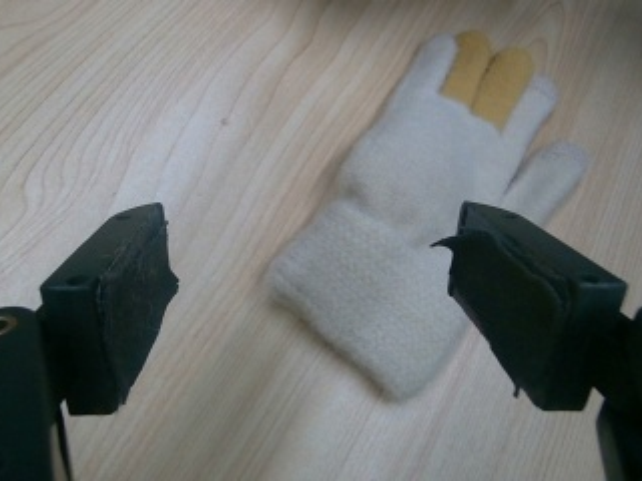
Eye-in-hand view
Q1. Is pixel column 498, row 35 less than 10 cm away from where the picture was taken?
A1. No

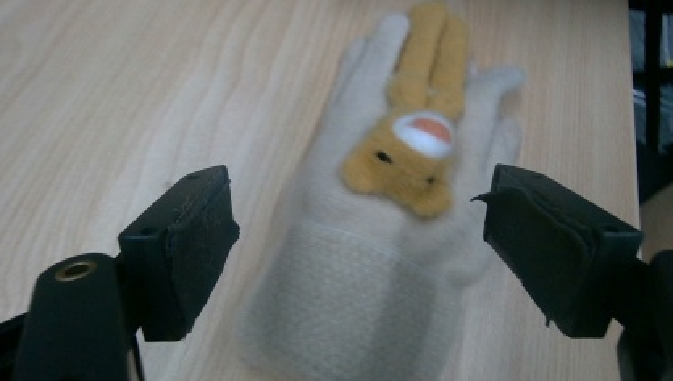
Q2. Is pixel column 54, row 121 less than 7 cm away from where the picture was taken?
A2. No

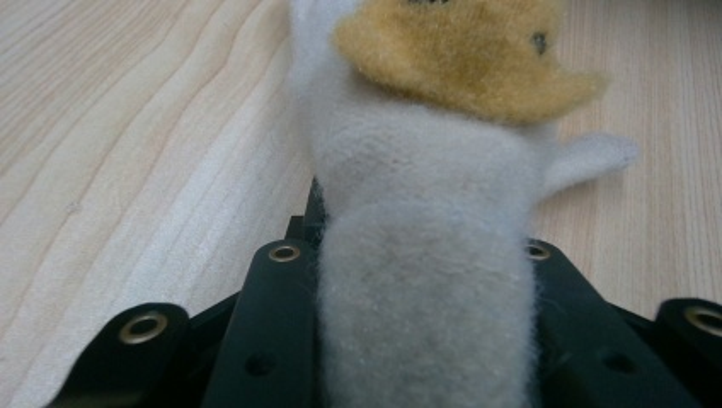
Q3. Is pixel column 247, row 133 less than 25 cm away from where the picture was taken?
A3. Yes

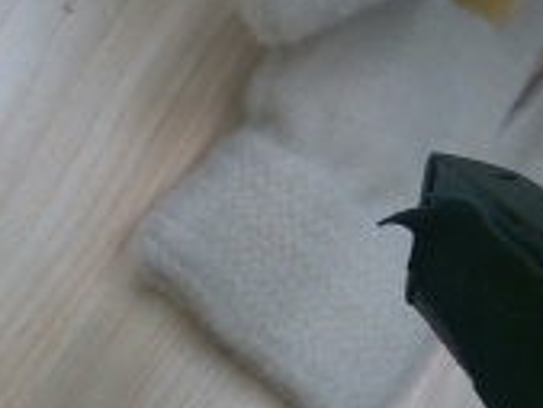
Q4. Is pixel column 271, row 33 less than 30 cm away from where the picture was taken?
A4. Yes

